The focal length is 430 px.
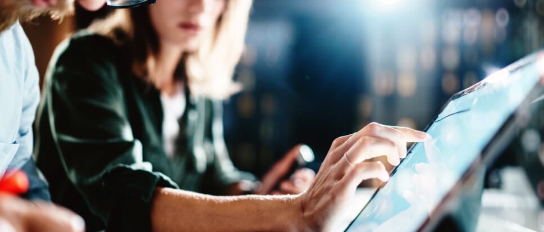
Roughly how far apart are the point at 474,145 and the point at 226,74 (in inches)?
46.9

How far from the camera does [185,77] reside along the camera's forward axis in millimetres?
1299

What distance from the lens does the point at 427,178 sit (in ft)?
1.67

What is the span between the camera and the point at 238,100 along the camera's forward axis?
516 centimetres

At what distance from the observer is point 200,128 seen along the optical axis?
4.56 feet

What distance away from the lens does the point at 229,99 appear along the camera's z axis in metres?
5.04

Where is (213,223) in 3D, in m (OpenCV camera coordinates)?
(-0.08, 0.15, 0.60)

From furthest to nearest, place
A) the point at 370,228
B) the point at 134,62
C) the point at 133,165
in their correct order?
the point at 134,62, the point at 133,165, the point at 370,228

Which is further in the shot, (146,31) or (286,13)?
(286,13)

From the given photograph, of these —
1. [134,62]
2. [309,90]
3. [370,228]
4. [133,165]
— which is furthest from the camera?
[309,90]

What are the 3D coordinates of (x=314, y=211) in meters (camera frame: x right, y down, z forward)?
(0.06, 0.12, 0.56)

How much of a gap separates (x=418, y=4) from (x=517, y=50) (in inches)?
44.5

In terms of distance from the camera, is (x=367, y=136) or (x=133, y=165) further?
(x=133, y=165)

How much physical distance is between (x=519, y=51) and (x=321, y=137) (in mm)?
2126

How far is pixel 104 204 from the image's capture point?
772 mm

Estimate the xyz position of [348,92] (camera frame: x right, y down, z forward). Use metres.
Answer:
(0.81, -0.24, 4.58)

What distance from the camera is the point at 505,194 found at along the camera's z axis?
1240 millimetres

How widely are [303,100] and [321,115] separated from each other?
31 centimetres

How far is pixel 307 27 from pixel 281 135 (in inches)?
48.9

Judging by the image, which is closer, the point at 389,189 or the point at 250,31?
the point at 389,189

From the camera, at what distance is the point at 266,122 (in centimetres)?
506

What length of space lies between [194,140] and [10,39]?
0.66 metres

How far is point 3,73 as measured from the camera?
2.21 feet
